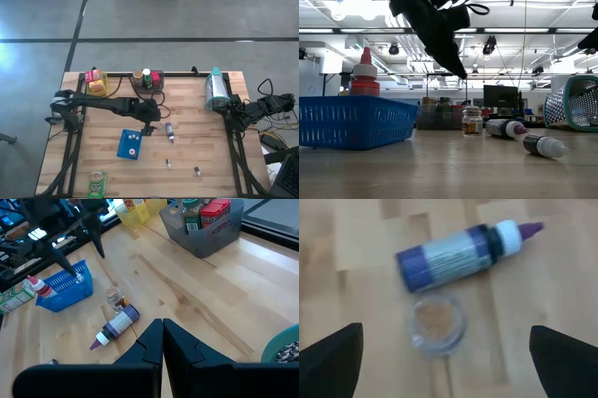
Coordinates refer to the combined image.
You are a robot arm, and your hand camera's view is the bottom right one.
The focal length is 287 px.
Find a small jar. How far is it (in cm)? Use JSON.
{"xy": [437, 322], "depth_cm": 17.6}
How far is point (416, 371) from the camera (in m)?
0.226
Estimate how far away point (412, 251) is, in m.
0.220
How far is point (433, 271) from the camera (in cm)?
21.5
